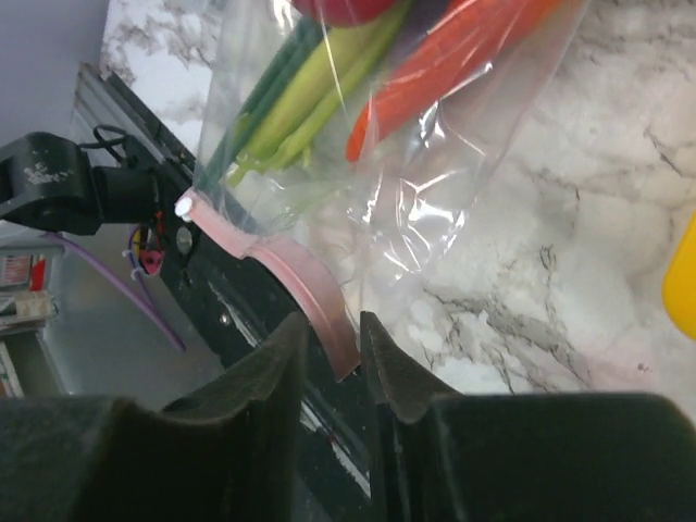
Question: how far away is the surface at x=417, y=326 from the camera in this shot
(Unit: m) Number only.
Answer: 0.285

Question: How far away does the surface at x=328, y=195 sit from the point where this was shot in m? Number only.
Answer: 0.327

Question: Which has the larger depth value, the surface at x=629, y=67 or the surface at x=190, y=438?
Answer: surface at x=629, y=67

Question: If I'm looking through this camera, how far away is the surface at x=266, y=208 in m? Number only.
Answer: 0.377

Question: What's the camera depth reading for the surface at x=337, y=51 in m? Number only.
Answer: 0.246

Question: Camera-to-surface at x=539, y=74 range in m? Number only.
Answer: 0.223

Question: How far do you reckon the surface at x=190, y=438 is from the surface at x=328, y=195 in m? Number only.
Answer: 0.292

